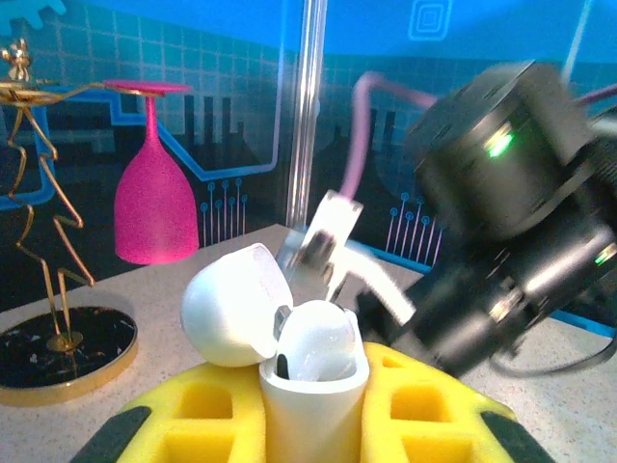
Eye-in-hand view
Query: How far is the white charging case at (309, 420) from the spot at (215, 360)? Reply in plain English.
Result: 2.0 centimeters or so.
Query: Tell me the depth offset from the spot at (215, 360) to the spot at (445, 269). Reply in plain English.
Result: About 14.0 centimeters.
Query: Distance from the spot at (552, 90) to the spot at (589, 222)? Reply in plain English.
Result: Looks like 6.8 centimeters.
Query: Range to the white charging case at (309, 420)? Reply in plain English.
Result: 6.3 centimeters, roughly.
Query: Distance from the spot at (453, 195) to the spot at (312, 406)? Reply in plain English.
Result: Roughly 13.5 centimeters in a straight line.
